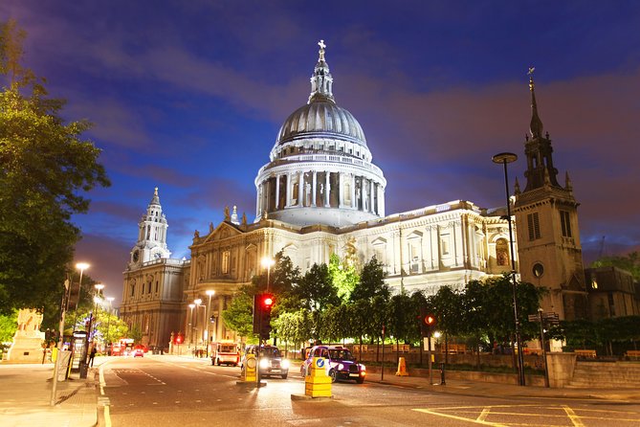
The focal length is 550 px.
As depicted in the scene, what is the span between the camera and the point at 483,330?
1302 inches

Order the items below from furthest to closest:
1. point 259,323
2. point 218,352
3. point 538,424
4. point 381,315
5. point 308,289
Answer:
1. point 308,289
2. point 218,352
3. point 381,315
4. point 259,323
5. point 538,424

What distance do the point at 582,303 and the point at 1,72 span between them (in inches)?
1798

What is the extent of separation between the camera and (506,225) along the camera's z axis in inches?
2739

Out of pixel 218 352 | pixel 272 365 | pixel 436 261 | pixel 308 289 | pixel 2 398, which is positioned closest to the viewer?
pixel 2 398

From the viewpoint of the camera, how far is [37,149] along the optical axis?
20703mm

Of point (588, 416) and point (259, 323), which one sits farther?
point (259, 323)

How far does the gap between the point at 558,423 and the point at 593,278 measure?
139 feet

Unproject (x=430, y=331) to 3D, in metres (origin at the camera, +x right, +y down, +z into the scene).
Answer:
(5.65, 6.06, 28.14)

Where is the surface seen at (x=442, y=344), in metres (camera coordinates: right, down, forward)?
(9.02, 9.62, 40.41)

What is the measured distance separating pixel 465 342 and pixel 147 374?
83.4ft

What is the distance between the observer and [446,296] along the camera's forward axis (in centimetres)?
3522

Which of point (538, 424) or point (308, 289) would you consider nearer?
point (538, 424)

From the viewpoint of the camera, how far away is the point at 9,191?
1872 centimetres

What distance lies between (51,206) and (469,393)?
18718mm

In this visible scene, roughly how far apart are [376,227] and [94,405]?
211ft

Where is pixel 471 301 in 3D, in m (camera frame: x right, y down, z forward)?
(9.31, 5.39, 33.78)

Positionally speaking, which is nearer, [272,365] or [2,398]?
[2,398]

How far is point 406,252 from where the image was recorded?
74.9 meters

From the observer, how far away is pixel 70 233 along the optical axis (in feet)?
73.4

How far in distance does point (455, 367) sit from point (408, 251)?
1646 inches

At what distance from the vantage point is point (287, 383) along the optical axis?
86.6 feet

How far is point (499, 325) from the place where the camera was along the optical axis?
103 ft
